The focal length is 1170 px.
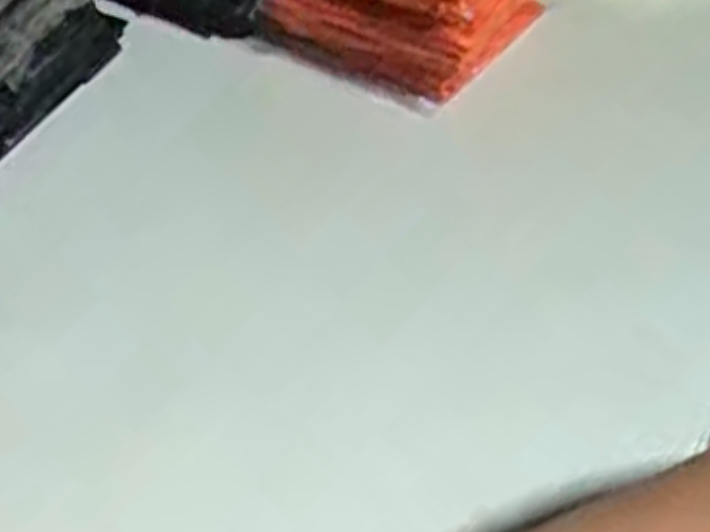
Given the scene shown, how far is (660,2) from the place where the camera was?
828 mm

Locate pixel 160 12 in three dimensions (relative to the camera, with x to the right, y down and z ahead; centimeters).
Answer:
(-11.8, -15.4, 70.6)

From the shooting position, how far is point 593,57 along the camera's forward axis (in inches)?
34.33

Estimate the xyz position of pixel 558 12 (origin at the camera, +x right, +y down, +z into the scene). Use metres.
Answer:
(0.141, -0.177, 0.838)

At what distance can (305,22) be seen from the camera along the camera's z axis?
66.8cm

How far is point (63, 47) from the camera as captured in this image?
62.8cm

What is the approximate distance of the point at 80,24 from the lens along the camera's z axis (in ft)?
2.090

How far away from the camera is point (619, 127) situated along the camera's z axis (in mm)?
929

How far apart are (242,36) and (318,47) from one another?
0.052 metres

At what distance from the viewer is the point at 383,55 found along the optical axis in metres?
0.666

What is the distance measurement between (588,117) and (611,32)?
90mm

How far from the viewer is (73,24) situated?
63.1 centimetres

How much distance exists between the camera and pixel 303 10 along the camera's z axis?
0.666 metres

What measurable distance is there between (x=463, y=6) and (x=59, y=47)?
217 mm

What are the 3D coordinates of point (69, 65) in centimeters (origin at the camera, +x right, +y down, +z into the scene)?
(-15.7, -11.0, 63.3)
